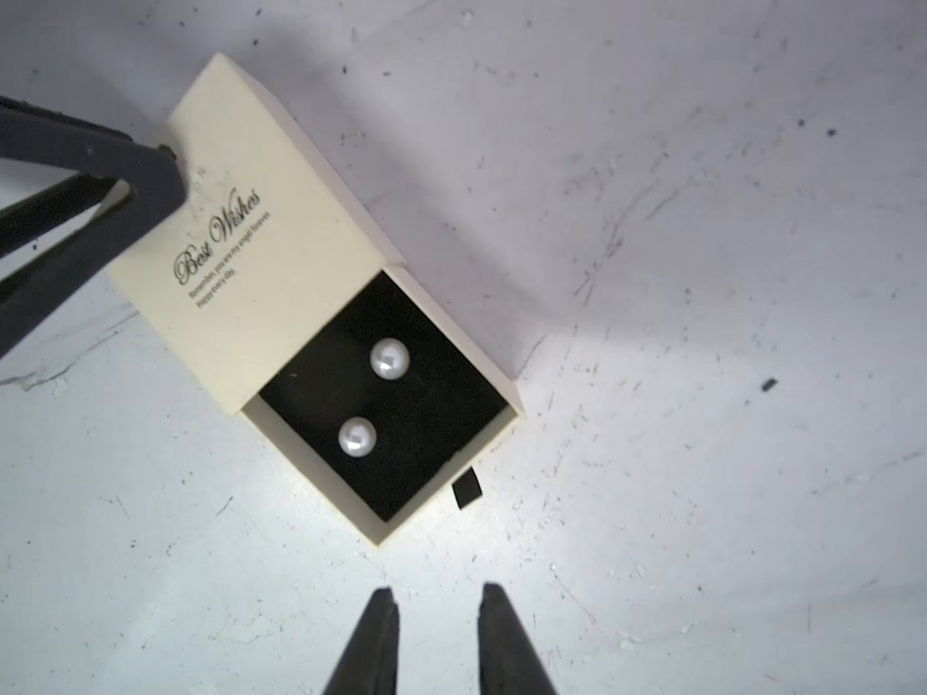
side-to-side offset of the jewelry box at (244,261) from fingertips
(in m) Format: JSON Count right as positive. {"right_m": -0.065}
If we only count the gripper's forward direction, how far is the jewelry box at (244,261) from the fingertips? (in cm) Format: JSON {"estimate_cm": 7.9}
